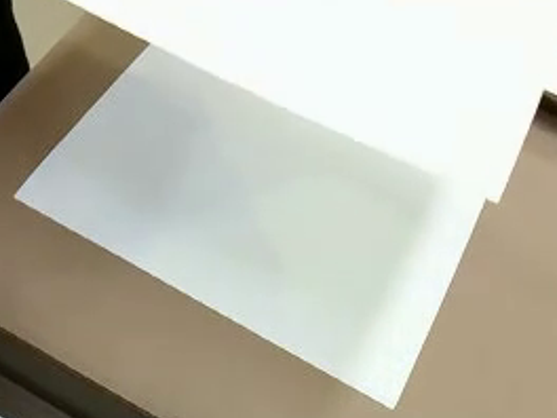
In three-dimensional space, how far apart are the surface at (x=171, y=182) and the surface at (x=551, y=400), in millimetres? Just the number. 313
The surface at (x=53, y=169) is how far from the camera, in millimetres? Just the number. 526
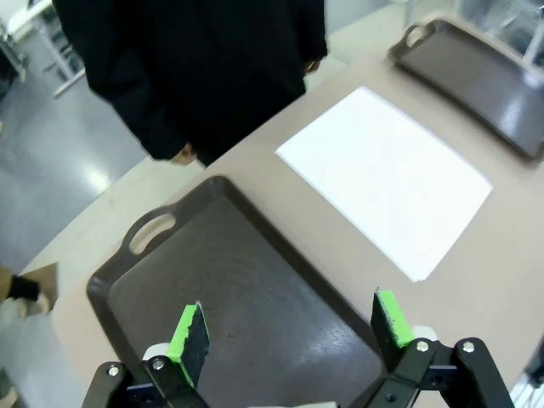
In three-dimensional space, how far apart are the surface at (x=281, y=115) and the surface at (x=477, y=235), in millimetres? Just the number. 387
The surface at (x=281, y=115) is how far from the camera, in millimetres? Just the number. 536
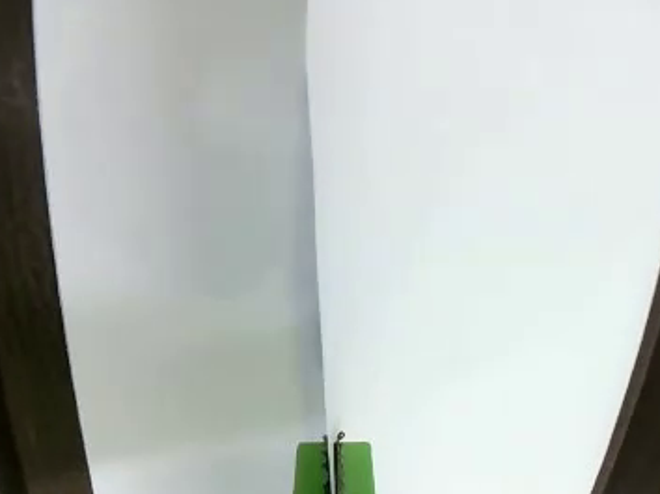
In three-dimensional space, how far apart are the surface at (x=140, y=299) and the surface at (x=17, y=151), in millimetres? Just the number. 44
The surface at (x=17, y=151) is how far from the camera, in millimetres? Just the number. 123
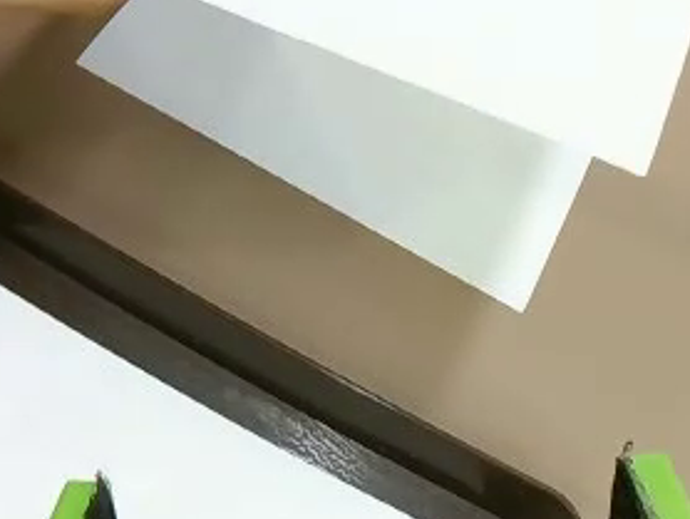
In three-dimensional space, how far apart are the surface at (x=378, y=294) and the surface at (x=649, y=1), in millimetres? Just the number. 212
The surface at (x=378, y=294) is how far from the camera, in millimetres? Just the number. 482
